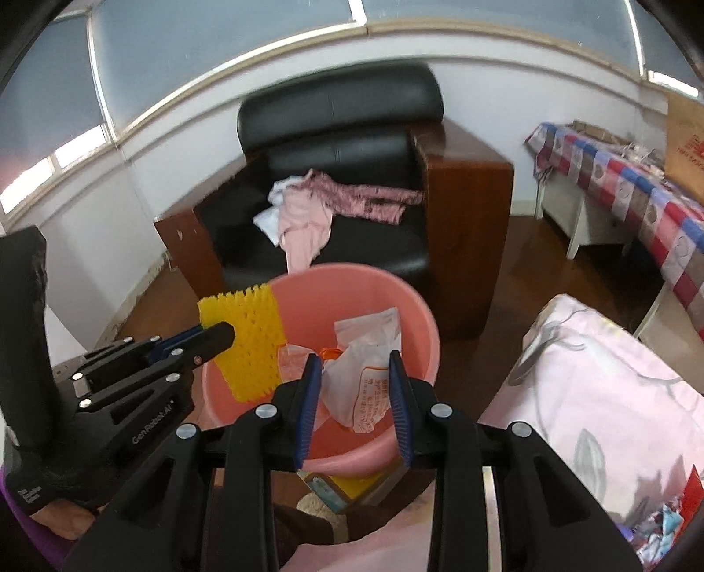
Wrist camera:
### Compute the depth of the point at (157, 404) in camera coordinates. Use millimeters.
Approximately 79 mm

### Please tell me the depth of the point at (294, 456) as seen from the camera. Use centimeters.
Approximately 6.2 cm

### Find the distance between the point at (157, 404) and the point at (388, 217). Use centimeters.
Approximately 63.8 cm

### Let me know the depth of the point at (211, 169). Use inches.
Approximately 48.2 in

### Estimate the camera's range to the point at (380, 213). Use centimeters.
Approximately 66.7 cm

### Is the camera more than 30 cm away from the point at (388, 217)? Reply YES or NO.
YES

